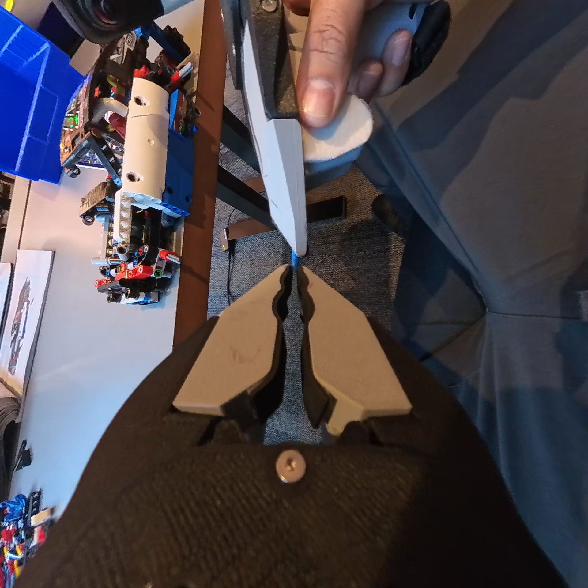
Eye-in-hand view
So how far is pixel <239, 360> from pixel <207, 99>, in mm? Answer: 274 mm.
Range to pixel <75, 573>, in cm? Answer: 3.8 cm.
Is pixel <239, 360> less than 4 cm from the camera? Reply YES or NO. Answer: NO.
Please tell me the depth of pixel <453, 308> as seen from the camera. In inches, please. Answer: 11.4 in.
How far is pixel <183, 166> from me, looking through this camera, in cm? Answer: 20.8 cm.
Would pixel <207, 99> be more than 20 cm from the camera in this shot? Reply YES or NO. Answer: YES.
